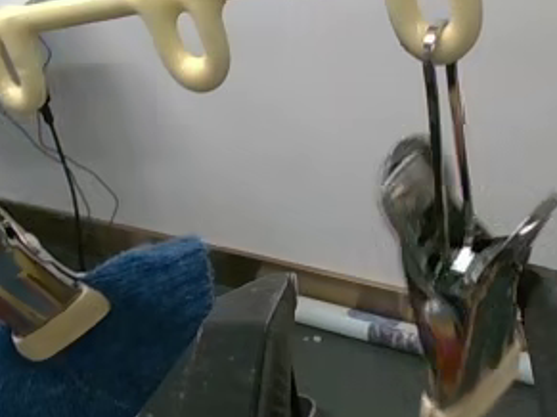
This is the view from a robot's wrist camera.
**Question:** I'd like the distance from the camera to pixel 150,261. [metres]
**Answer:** 0.181 m

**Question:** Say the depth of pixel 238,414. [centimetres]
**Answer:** 6.9 cm

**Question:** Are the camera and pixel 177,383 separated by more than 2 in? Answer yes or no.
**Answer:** yes

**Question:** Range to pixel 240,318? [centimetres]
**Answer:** 8.4 cm

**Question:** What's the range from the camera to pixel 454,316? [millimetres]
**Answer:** 108 mm

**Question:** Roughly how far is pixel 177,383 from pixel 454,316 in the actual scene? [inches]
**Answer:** 1.9 in

